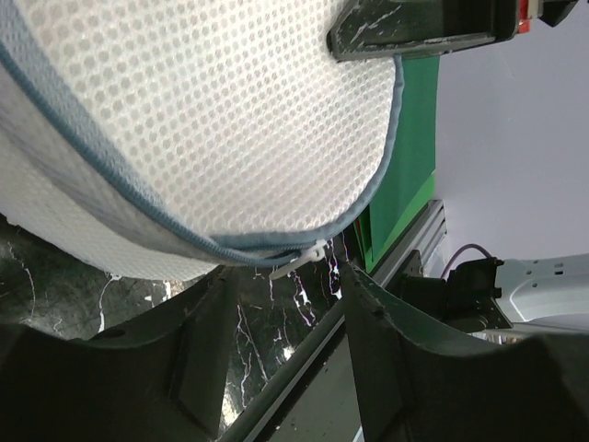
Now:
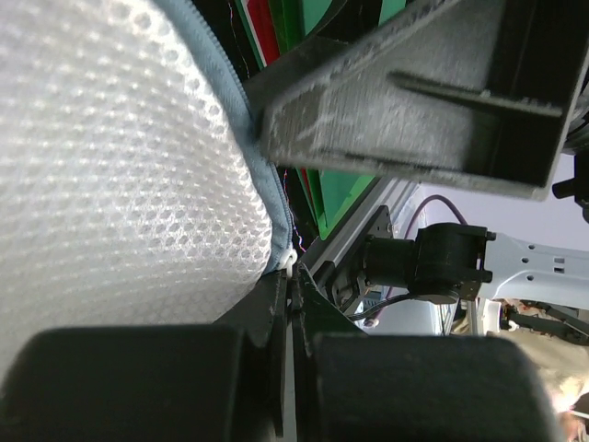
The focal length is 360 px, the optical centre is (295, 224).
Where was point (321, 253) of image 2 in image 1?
hidden
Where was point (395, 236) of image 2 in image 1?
[425, 276]
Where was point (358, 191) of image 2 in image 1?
[396, 235]
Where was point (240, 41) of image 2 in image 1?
hidden
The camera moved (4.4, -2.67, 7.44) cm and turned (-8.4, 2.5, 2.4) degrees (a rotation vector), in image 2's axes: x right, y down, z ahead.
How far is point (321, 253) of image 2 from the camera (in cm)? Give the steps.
Same point in image 1: hidden, so can't triangulate
Depth ≈ 41.9 cm
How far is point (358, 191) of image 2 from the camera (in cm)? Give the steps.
Same point in image 1: (396, 235)
Lens distortion: small
Without the rotation = (396, 235) rotated by (8.4, -2.5, -2.4) degrees = (379, 178)
Disparity in x = 379 - 358 = 21 px
Pixels from centre = 379 - 295 = 84 px
Depth = (focal length × move right - pixels from centre × move ahead) / disparity = (360 × 4.4 - 84 × 7.44) / 21 = (1584 - 624.96) / 21 = 959.04 / 21 = 45.7 cm
